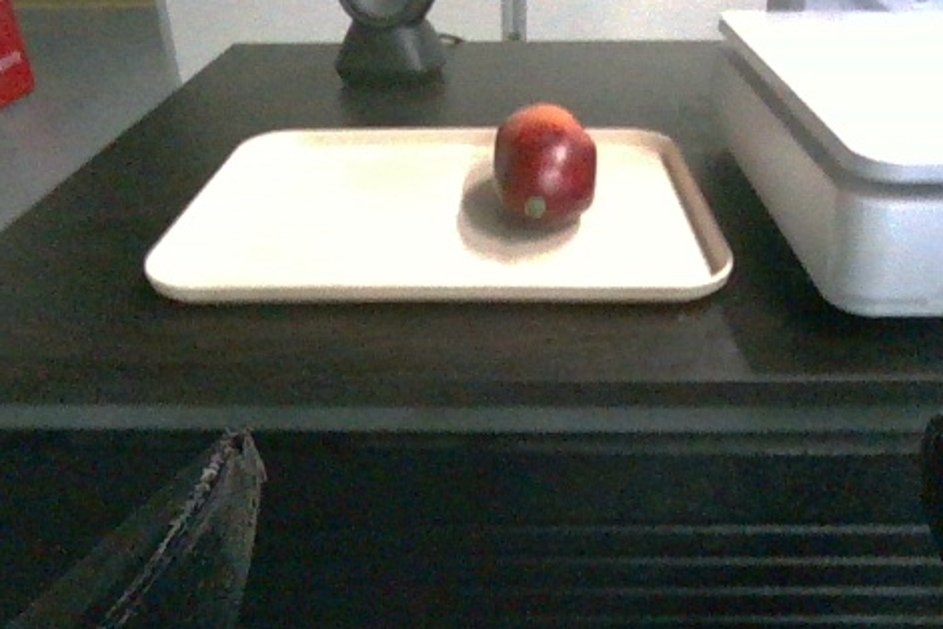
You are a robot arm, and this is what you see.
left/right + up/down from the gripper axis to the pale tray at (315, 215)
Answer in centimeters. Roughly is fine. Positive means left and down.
(+13, +14)
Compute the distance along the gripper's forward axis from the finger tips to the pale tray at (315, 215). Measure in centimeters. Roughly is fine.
36
